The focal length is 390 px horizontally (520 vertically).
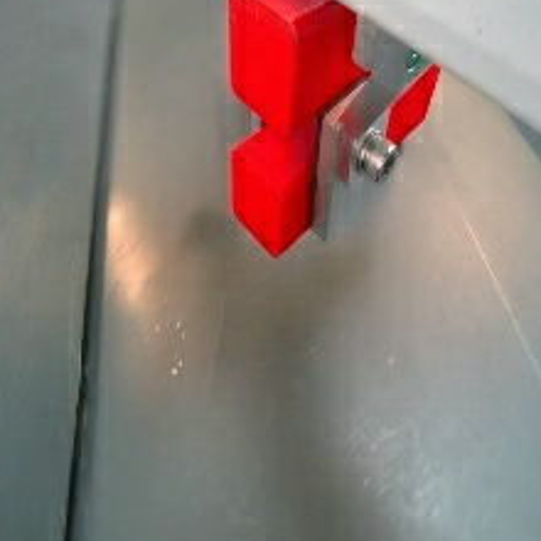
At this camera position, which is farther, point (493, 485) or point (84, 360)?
point (84, 360)

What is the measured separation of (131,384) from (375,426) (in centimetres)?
13.6

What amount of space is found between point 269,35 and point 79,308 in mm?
185

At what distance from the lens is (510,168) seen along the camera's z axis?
0.274 meters

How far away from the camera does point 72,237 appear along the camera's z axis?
248 millimetres

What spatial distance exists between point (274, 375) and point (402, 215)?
0.122 m

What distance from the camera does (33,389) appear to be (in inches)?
7.70

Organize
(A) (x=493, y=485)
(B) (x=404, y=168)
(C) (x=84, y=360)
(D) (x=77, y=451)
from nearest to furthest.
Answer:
(A) (x=493, y=485)
(D) (x=77, y=451)
(C) (x=84, y=360)
(B) (x=404, y=168)

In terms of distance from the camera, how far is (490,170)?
0.274 meters

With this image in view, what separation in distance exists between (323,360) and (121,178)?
7.34 inches

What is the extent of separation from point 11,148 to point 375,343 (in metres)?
0.244

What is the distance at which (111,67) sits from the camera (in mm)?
358

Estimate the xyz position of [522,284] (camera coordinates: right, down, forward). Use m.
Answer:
(0.155, 0.006, 0.232)

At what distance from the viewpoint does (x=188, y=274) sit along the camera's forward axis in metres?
0.252

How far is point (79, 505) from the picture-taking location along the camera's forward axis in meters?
0.195

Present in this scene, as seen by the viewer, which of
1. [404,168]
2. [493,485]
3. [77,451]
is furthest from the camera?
[404,168]

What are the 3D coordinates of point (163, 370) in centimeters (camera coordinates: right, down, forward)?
(-6.2, 4.3, 22.4)

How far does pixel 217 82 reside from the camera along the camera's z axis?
340 millimetres

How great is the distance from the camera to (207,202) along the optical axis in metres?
0.278

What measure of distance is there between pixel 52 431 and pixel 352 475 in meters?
0.151

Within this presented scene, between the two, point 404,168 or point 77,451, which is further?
point 404,168

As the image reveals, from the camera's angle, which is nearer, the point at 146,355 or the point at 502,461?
the point at 502,461

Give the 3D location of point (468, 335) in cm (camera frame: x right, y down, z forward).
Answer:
(11.5, 2.8, 22.0)
